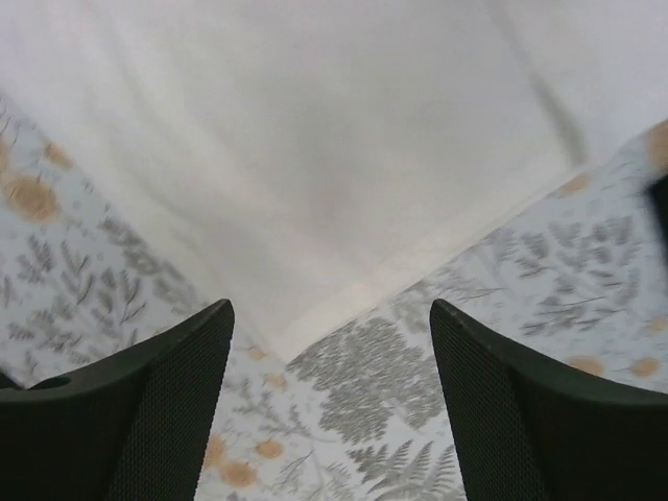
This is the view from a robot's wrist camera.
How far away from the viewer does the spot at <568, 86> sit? 0.243 m
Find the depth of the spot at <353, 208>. 0.264 m
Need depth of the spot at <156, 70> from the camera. 0.230 m
